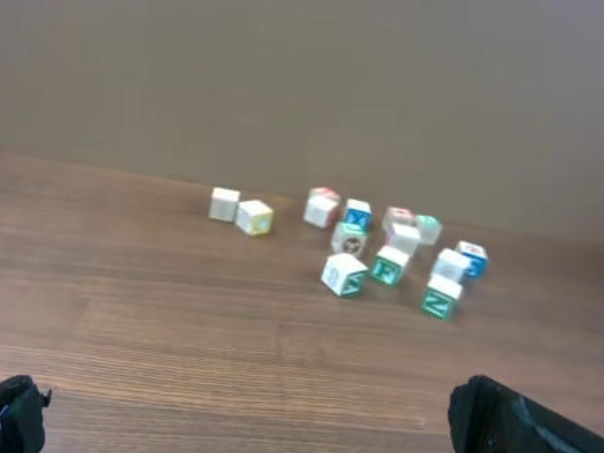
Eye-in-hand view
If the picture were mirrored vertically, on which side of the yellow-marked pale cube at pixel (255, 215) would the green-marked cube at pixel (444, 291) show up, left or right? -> Right
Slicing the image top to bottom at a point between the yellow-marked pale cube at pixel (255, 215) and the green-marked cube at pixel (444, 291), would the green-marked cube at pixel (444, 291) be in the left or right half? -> Right
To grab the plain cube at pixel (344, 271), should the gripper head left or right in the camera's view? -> Right
